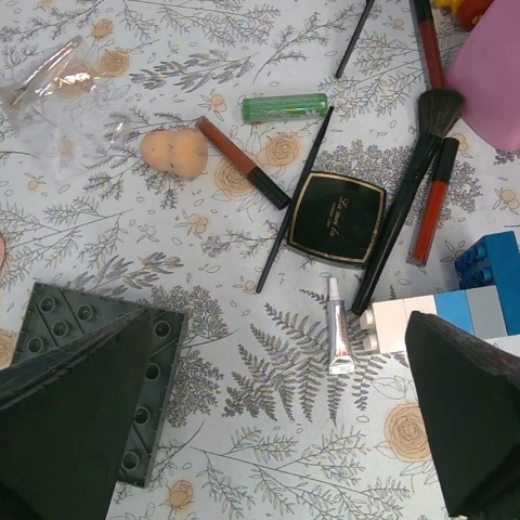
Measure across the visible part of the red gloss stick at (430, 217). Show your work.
Physical size ≈ 10.4 cm
Edge pixels: (417, 265), (452, 137)
Size in pixels = √((452 − 417)² + (265 − 137)²) = 133 px
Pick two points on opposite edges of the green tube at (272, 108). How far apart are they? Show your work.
Physical size ≈ 6.9 cm
Edge pixels: (242, 111), (328, 105)
Size in pixels = √((328 − 242)² + (111 − 105)²) = 86 px
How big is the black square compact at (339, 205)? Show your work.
Physical size ≈ 6.7 cm
Edge pixels: (323, 259), (348, 176)
Size in pixels = √((348 − 323)² + (259 − 176)²) = 87 px
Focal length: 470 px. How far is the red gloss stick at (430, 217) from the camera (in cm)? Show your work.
Distance = focal length × physical size / size in pixels = 470 × 10.4 / 133 = 36.8 cm
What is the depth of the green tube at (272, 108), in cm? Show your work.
Distance = focal length × physical size / size in pixels = 470 × 6.9 / 86 = 37.7 cm
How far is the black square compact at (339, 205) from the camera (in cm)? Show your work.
Distance = focal length × physical size / size in pixels = 470 × 6.7 / 87 = 36.2 cm
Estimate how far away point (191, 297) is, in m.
0.365
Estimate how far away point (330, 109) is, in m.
0.382
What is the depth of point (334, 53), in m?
0.398
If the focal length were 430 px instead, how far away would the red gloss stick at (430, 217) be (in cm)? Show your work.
Distance = focal length × physical size / size in pixels = 430 × 10.4 / 133 = 33.6 cm
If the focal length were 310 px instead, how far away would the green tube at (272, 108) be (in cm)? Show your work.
Distance = focal length × physical size / size in pixels = 310 × 6.9 / 86 = 24.9 cm
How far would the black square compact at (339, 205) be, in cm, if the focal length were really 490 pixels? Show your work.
Distance = focal length × physical size / size in pixels = 490 × 6.7 / 87 = 37.7 cm
